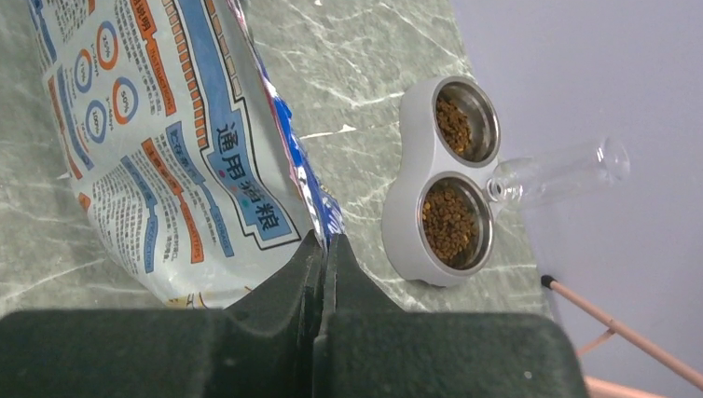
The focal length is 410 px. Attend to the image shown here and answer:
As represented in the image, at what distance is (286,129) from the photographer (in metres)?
0.155

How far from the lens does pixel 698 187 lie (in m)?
0.489

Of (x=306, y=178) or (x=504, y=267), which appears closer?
(x=306, y=178)

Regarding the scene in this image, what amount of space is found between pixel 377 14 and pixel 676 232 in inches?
19.44

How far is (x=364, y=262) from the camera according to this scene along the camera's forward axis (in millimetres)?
495

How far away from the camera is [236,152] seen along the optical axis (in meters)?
0.175

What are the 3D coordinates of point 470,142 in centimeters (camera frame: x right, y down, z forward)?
(17.9, -8.6, 61.3)

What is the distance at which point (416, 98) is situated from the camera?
562mm

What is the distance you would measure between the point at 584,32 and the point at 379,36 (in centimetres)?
27.8

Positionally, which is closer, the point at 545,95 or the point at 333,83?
the point at 333,83

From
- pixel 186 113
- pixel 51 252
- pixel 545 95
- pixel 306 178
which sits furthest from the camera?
pixel 545 95

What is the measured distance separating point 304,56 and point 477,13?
12.92 inches

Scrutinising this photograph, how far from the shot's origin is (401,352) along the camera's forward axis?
0.103 ft

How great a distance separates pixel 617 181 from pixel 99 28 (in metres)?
0.481

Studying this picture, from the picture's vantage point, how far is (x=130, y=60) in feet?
0.666

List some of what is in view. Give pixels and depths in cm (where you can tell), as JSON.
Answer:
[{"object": "printed food bag", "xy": [157, 139], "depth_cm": 20.2}, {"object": "clear water bottle", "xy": [558, 171]}, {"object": "grey double bowl", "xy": [399, 215], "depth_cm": 50.2}]

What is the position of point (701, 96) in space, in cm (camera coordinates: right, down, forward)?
(40.5, -11.9, 46.8)

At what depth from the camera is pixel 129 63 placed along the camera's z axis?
0.670 ft
